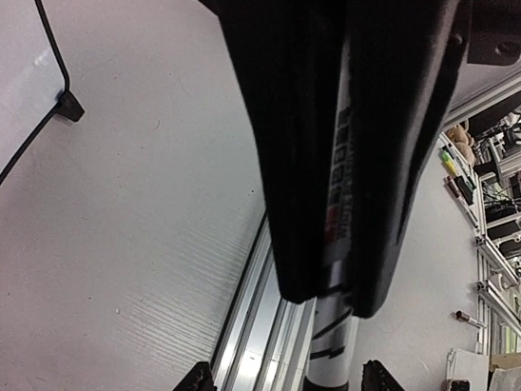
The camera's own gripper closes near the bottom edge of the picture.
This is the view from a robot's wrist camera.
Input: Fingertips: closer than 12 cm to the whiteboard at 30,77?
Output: No
